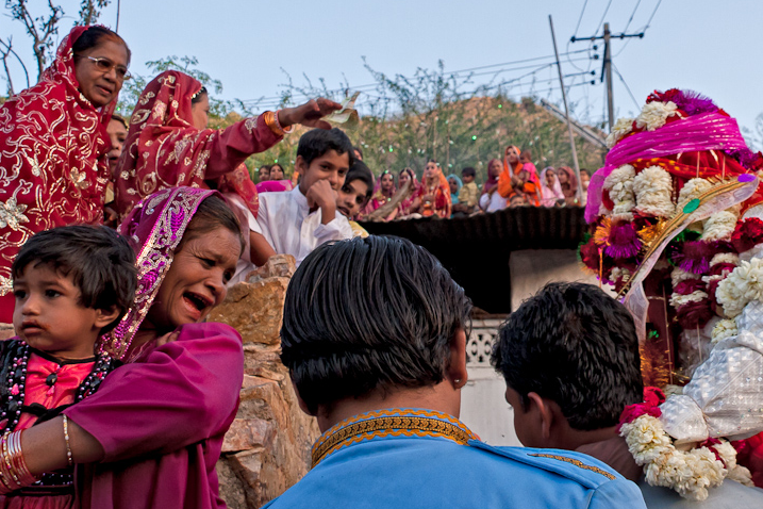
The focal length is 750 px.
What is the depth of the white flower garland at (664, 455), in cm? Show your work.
Edges: (621, 425), (734, 465)
Actual size: about 34.7 cm
Size in the image = sqrt((734 - 621)^2 + (465 - 425)^2) = 120 px
Depth = focal length * actual size / size in the image = 750 * 34.7 / 120 = 216.9 cm
